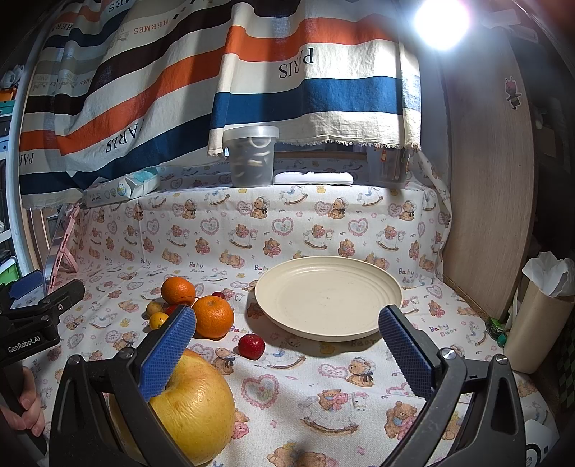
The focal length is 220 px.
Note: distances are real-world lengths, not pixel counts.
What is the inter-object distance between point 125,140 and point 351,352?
565mm

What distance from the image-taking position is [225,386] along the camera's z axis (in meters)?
0.113

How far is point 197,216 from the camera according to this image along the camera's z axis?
0.379 metres

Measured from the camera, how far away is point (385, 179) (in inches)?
14.19

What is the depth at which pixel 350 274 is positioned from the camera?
34.2 cm

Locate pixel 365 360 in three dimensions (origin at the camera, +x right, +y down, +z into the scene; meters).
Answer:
(0.078, 0.117, 0.188)

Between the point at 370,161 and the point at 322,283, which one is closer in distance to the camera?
the point at 322,283

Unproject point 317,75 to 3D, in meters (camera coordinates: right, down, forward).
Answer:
(0.050, -0.276, 0.286)

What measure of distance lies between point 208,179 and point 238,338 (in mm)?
365

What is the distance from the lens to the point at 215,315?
217 millimetres

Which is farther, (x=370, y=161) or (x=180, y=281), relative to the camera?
(x=370, y=161)

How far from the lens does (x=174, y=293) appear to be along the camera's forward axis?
25.0 centimetres

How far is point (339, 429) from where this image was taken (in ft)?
0.373

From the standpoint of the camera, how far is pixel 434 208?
0.350m

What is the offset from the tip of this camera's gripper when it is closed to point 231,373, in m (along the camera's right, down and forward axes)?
(-0.052, 0.083, 0.043)

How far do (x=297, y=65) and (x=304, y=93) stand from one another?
0.274ft

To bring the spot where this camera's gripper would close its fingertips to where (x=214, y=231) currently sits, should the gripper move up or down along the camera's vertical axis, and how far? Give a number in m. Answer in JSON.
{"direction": "up", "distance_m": 0.057}

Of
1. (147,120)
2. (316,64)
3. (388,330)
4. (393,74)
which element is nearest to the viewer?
(388,330)

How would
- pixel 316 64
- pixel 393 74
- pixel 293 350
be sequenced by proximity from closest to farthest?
pixel 293 350
pixel 393 74
pixel 316 64

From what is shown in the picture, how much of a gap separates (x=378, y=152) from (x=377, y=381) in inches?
13.67

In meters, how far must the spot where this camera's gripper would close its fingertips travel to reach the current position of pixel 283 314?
0.146

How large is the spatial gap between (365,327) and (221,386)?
0.591ft

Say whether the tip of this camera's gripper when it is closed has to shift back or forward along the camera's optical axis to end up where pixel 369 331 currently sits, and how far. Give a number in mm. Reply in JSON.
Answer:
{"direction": "forward", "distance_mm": 66}

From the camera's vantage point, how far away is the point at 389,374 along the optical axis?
167 mm

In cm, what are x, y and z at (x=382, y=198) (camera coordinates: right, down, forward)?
(16.6, -7.7, 35.5)

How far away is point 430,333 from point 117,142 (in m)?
0.673

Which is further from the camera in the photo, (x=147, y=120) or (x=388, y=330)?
(x=147, y=120)
